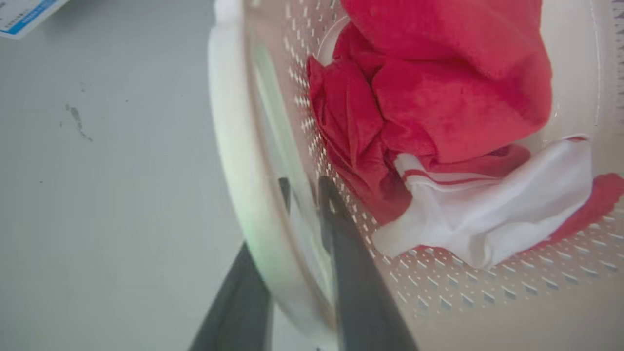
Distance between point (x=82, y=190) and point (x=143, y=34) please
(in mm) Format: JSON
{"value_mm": 194}

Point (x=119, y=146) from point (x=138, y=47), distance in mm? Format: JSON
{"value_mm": 106}

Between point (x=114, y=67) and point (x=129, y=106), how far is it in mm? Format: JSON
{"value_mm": 43}

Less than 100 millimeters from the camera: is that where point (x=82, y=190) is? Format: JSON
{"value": false}

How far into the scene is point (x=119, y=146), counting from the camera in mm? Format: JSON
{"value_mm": 252}

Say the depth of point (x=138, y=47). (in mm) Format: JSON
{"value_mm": 231}

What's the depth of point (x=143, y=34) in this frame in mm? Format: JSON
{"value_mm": 227}

